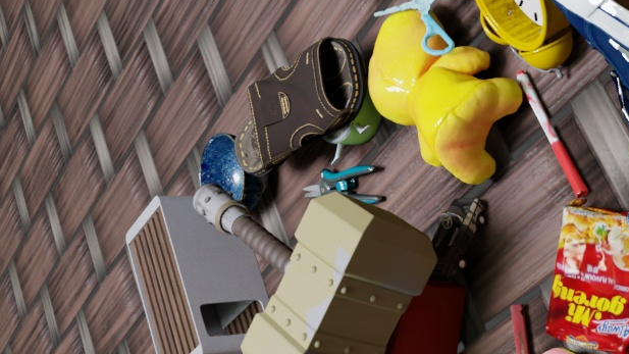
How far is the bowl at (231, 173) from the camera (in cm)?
122.6
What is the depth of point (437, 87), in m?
0.896
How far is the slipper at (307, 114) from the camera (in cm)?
105.6
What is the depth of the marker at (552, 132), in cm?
87.5
